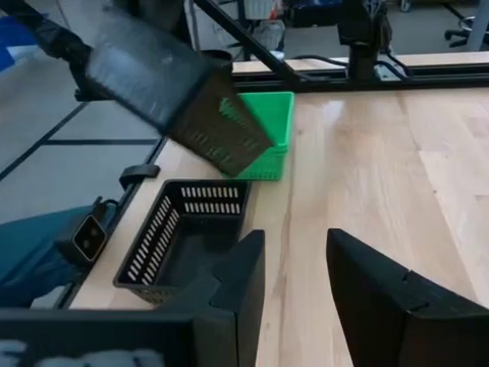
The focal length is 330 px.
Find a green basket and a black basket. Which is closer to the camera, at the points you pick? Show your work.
Green basket: pixel (269, 105), depth ≈ 53.9 cm
Black basket: pixel (187, 234), depth ≈ 41.5 cm
Compare the depths: 41.5 < 53.9
Closer to the camera: black basket
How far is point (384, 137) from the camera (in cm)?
53.3
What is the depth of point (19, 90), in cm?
306.5
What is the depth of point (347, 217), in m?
0.411
